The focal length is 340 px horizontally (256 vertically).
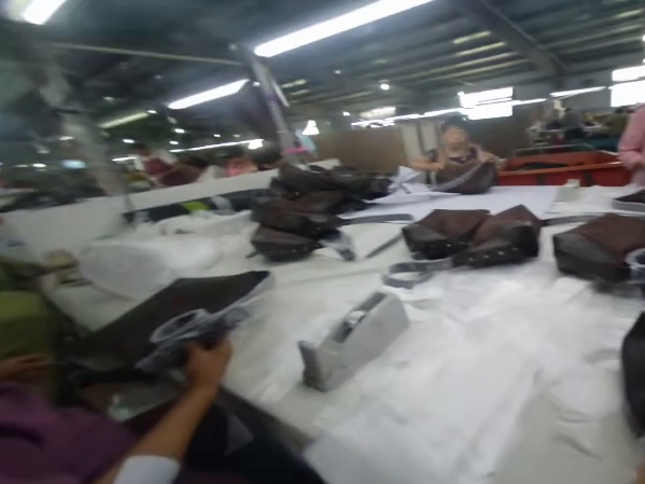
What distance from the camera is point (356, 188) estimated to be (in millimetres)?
1611

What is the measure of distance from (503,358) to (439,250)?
0.451m

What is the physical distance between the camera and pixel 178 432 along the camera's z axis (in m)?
0.514

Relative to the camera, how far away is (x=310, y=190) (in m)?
1.640

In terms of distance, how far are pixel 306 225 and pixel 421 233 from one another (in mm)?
502

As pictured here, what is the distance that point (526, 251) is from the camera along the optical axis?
748mm

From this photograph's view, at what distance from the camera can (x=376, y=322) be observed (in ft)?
1.954

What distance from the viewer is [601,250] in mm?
537

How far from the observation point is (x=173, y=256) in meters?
1.255

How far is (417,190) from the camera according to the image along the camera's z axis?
5.757 ft

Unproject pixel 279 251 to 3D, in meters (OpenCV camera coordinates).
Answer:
(-0.126, 0.038, 1.213)

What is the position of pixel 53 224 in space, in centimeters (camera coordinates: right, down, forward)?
(-91.6, -9.2, 157.8)

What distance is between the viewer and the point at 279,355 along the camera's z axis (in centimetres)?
69.8

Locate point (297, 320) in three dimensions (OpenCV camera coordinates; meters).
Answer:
(-0.044, 0.219, 0.775)

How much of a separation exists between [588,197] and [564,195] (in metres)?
0.100

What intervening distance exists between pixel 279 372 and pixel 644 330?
58.5 cm
